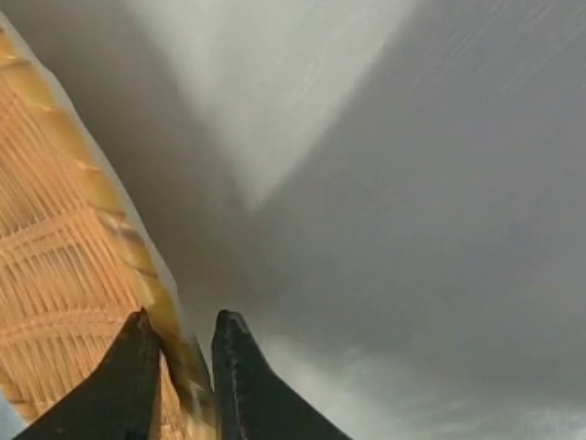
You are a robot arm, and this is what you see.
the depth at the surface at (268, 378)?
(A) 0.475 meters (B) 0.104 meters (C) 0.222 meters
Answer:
B
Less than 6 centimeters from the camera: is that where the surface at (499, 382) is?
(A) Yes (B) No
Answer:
B
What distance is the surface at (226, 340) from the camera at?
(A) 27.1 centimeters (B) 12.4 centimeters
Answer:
B
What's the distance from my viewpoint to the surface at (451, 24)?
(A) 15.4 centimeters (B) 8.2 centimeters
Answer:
B
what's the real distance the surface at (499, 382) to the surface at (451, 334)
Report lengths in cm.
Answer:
0.9 centimeters
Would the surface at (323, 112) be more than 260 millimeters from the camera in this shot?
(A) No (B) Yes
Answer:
A
